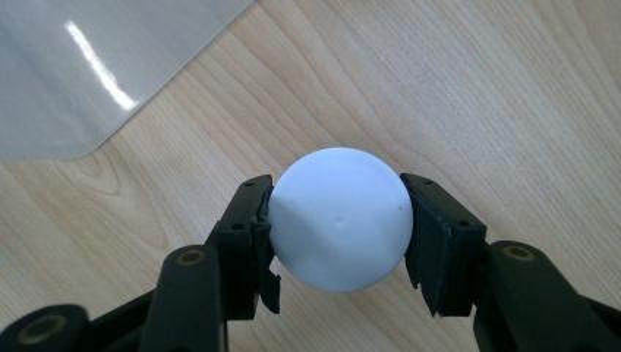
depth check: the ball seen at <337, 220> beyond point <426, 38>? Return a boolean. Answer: false
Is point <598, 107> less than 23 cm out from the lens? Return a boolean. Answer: true
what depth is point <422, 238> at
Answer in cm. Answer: 8.3
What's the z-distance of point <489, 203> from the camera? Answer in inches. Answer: 6.1
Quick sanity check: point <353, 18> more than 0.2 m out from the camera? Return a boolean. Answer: false
